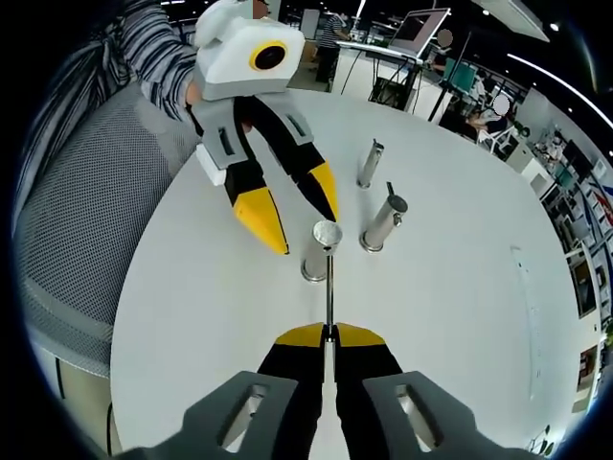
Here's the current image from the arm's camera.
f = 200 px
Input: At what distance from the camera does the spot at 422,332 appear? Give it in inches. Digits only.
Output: 6.4
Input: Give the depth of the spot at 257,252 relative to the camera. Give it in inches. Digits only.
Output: 7.3
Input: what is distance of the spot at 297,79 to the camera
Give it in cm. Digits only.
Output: 274.8
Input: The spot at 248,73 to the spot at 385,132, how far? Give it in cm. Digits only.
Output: 33.7
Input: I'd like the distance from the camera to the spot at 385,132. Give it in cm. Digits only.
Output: 36.3
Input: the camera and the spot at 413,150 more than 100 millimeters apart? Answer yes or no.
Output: Yes.
